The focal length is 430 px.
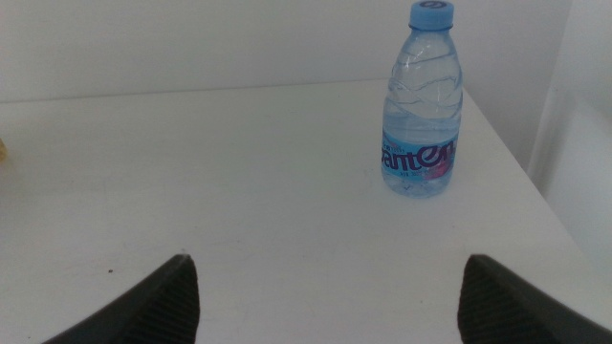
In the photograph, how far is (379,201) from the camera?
40.5 cm

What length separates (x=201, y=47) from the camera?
60.4cm

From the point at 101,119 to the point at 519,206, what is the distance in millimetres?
506

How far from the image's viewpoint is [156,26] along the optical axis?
0.587m

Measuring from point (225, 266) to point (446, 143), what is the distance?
0.214 m

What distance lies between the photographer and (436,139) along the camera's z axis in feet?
1.216

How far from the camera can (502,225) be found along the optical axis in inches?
14.57

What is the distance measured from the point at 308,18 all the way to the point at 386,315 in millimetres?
422

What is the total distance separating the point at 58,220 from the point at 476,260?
401mm

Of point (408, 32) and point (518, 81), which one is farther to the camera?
point (518, 81)

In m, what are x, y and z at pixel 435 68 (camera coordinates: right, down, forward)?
(0.109, -0.085, 0.347)

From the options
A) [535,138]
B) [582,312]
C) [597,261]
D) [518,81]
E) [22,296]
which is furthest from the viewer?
[535,138]

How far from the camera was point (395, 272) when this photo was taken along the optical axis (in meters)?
0.332

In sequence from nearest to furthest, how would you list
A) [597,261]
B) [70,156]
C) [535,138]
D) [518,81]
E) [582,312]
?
1. [582,312]
2. [70,156]
3. [597,261]
4. [518,81]
5. [535,138]

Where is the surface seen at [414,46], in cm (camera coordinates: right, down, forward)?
(9.2, -10.3, 34.8)

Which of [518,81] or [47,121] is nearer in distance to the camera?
[47,121]

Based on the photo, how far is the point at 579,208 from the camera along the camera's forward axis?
59.3cm

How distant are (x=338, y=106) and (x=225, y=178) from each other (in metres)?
0.201

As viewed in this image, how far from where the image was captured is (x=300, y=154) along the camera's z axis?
1.570ft

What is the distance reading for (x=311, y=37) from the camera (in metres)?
0.600

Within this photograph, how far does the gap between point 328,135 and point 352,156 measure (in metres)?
0.054

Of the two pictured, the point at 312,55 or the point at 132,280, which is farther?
the point at 312,55

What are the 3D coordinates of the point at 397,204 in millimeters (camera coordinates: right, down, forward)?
(91, 28, 401)
